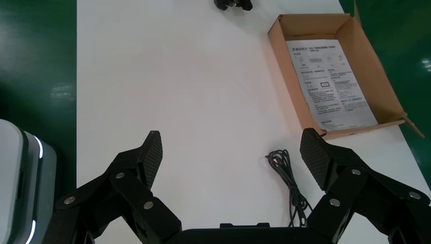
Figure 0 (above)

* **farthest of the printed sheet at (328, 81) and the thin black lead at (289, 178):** printed sheet
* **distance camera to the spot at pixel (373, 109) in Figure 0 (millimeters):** 448
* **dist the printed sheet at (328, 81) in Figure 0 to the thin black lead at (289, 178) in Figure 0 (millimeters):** 236
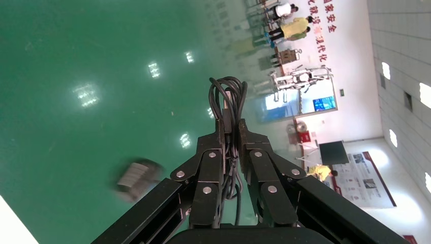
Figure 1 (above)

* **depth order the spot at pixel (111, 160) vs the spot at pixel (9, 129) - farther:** spot at pixel (111, 160)
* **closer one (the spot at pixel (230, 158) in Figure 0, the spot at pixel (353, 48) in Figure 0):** spot at pixel (230, 158) in Figure 0
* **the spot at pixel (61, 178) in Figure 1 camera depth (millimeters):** 992
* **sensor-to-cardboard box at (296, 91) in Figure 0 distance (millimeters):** 382
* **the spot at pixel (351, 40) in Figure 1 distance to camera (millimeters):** 6960
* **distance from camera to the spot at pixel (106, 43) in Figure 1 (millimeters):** 1348
